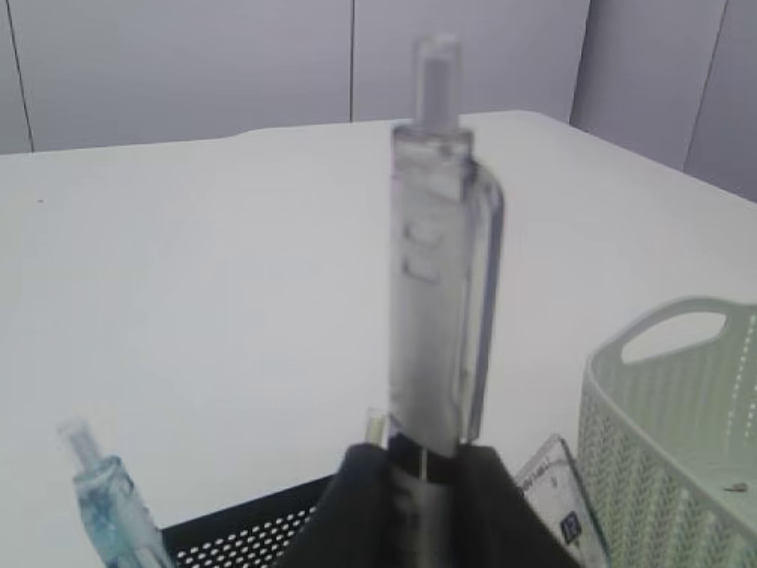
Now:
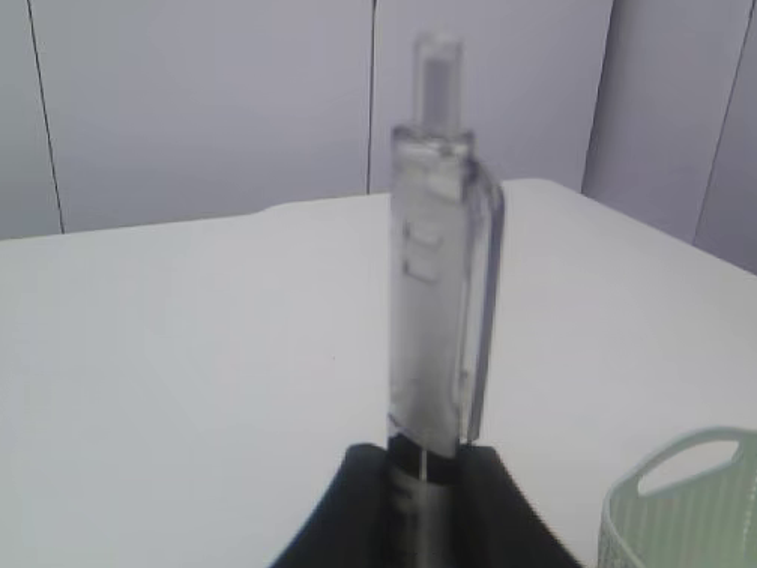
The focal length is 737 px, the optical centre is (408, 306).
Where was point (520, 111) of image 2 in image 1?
[508, 42]
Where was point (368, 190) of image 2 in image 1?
[352, 117]
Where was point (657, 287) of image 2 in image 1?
[644, 209]
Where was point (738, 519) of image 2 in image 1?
[723, 399]
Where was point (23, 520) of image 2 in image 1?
out of view
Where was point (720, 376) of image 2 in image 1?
[707, 287]
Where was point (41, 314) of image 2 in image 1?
[5, 221]
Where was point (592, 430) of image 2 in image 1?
[576, 333]
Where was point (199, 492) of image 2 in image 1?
[167, 382]
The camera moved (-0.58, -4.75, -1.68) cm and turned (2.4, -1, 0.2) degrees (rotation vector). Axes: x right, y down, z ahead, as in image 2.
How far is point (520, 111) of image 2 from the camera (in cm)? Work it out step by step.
Match in image 1: (508, 42)
Lens distortion: small
Corrected for the turn = (508, 42) rotated by (-2.4, 1, -0.2) degrees = (519, 75)
Disparity in y = 75 - 111 = -36 px
Pixels from centre = 75 - 306 = -231 px
Depth = (focal length × move down - pixels from centre × move ahead) / disparity = (737 × (-4.75) - (-231) × (-1.68)) / (-36) = (-3500.75 - 388.08) / (-36) = -3888.83 / (-36) = 108.0 cm
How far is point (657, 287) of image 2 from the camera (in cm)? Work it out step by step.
Match in image 1: (644, 209)
Lens distortion: small
Corrected for the turn = (644, 209) rotated by (-2.4, 1, -0.2) degrees = (657, 239)
Disparity in y = 239 - 287 = -48 px
Pixels from centre = 239 - 306 = -67 px
Depth = (focal length × move down - pixels from centre × move ahead) / disparity = (737 × (-4.75) - (-67) × (-1.68)) / (-48) = (-3500.75 - 112.56) / (-48) = -3613.31 / (-48) = 75.3 cm
